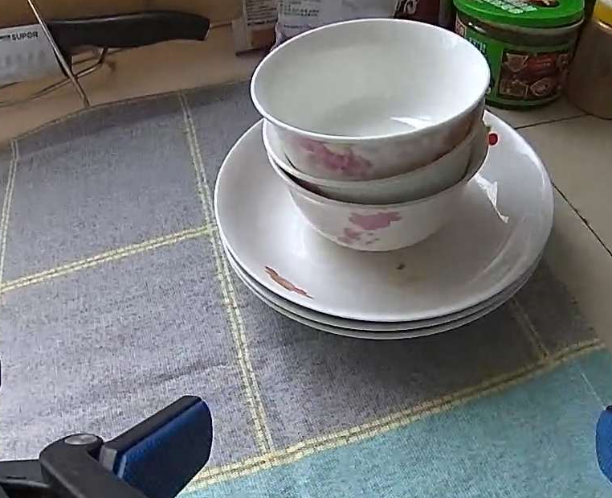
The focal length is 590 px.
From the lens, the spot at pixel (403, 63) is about 306 mm away.
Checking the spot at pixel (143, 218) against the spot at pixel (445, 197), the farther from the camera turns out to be the spot at pixel (143, 218).
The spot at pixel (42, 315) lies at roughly 331 mm from the camera.
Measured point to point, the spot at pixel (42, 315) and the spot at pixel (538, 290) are 287 mm apart.
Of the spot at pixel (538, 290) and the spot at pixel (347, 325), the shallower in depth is the spot at pixel (347, 325).
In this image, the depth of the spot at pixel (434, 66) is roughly 297 mm.
